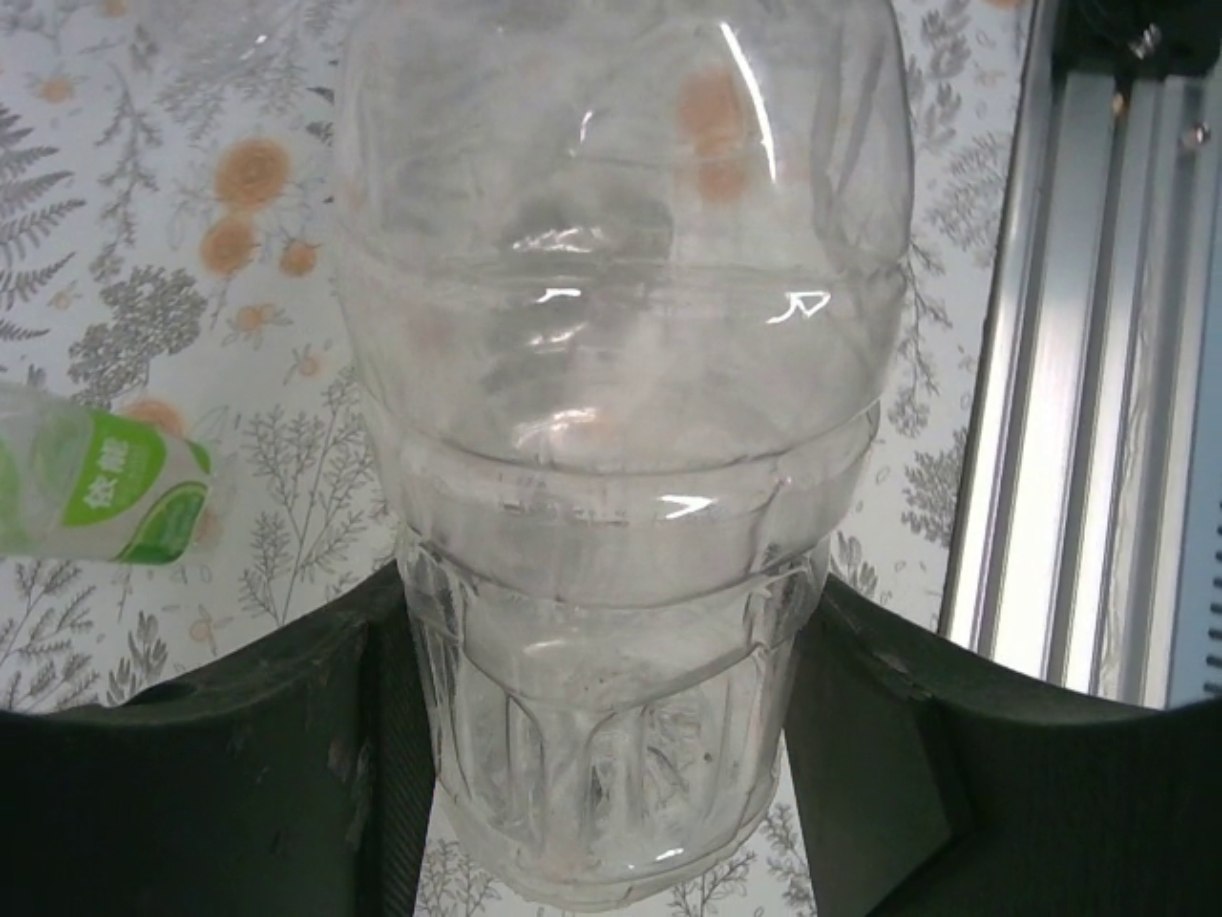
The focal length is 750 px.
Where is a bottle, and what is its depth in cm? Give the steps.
Position in the image: (96, 486)
Edge pixels: (104, 559), (114, 414)
Apparent size = sqrt((114 - 104)^2 + (559 - 414)^2) = 145 px
Actual size: about 5.6 cm
Distance from the camera = focal length * actual size / apparent size = 750 * 5.6 / 145 = 29.0 cm
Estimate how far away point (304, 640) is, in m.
0.092
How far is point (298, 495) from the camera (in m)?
0.350
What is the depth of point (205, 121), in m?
0.395
